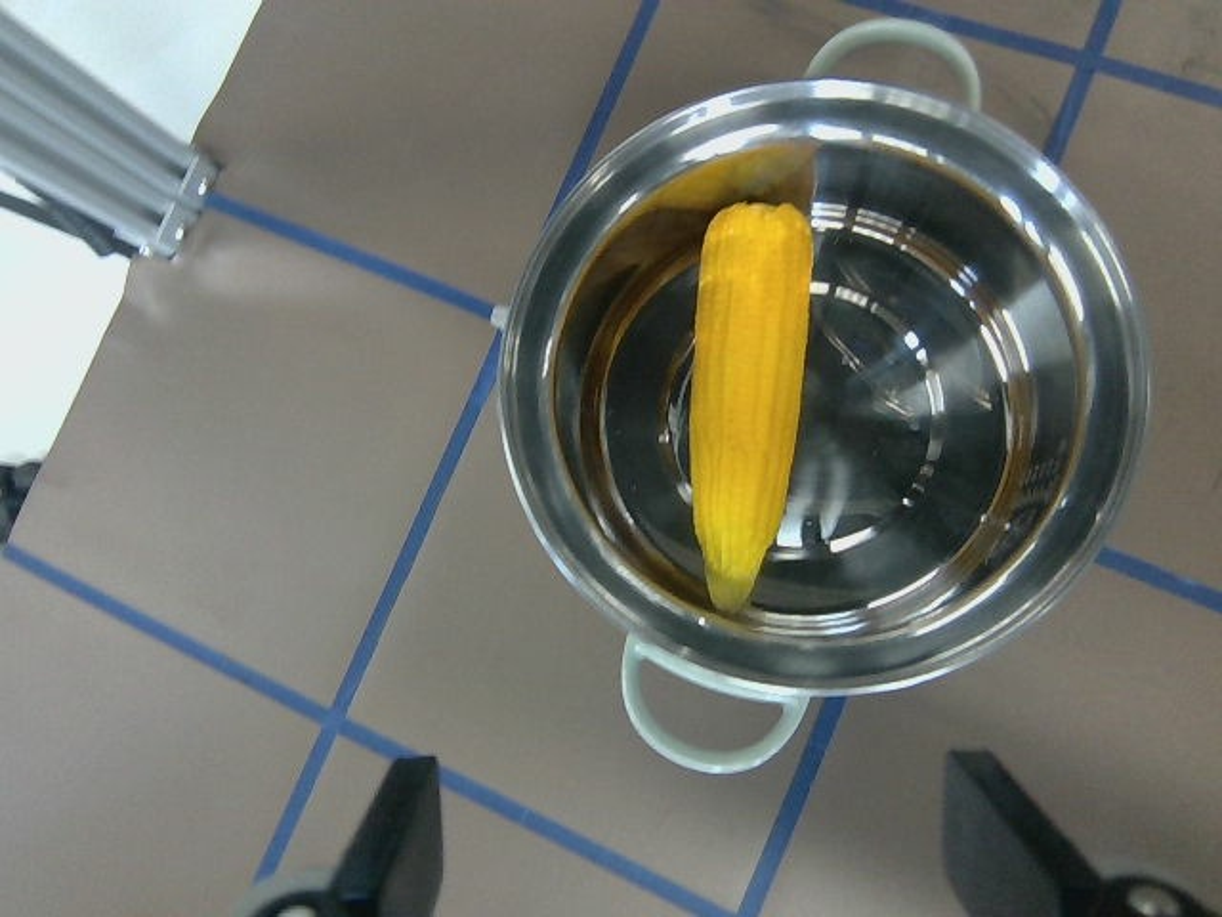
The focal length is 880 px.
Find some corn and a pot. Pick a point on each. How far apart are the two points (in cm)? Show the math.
Corn: at (757, 256), depth: about 38.0 cm
Pot: at (978, 386), depth: about 40.0 cm
Offset in the image plane: about 11.7 cm
Depth offset = 40.0 - 38.0 = 2.0 cm
Straight-line distance = sqrt(offset in the image plane^2 + depth offset^2) = sqrt(11.7^2 + 2.0^2) = 11.9 cm
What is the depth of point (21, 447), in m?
0.534
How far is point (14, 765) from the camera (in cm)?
50.8
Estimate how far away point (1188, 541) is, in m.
0.422
